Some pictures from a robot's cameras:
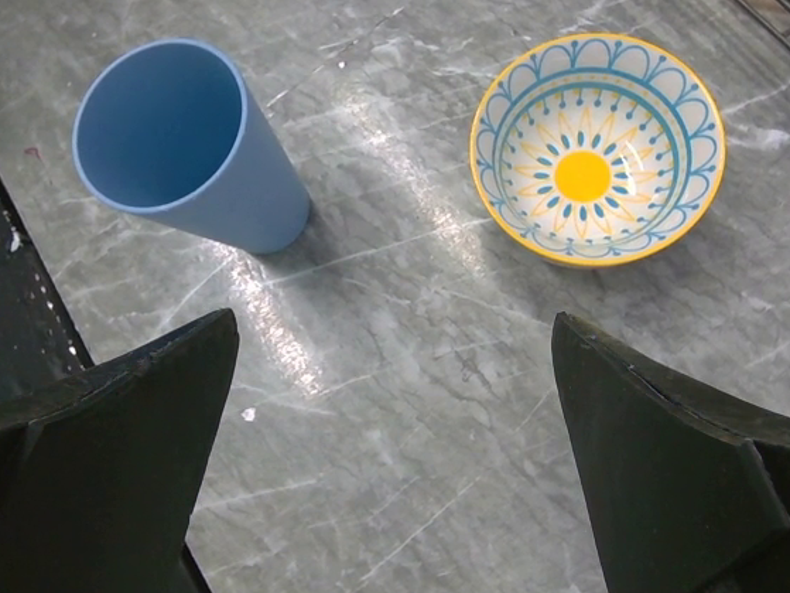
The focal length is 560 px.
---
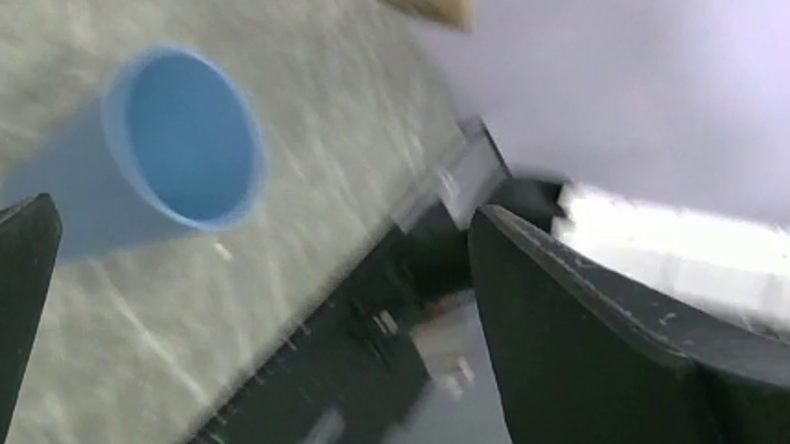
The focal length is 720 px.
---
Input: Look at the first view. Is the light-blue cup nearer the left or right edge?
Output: left
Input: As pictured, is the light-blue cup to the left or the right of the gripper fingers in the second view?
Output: left
